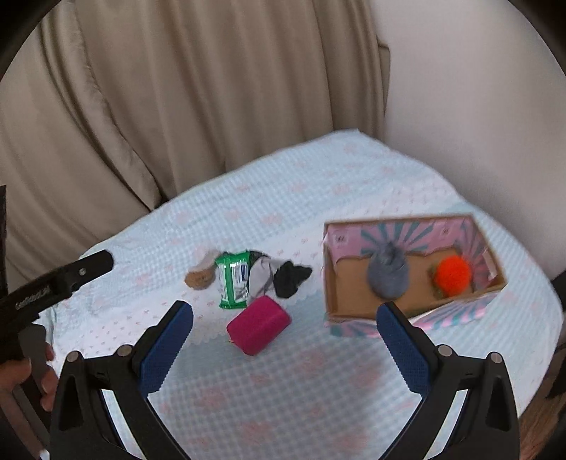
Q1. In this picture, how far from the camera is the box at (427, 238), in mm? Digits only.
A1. 359

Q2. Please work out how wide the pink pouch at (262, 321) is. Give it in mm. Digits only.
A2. 71

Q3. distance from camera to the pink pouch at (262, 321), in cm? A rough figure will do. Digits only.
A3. 34

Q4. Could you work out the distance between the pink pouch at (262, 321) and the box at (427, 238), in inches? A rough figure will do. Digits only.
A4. 14

